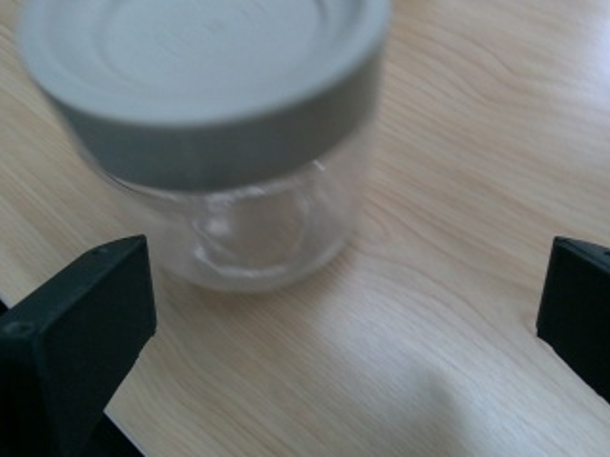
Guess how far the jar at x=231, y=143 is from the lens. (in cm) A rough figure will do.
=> About 7 centimeters
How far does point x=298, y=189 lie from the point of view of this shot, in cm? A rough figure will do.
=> About 17 centimeters
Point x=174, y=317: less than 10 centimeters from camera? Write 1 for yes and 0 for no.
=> 0
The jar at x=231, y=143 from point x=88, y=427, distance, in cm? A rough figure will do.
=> About 5 centimeters
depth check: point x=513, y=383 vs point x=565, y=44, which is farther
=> Point x=565, y=44
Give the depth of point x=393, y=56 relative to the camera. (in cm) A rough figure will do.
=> About 21 centimeters
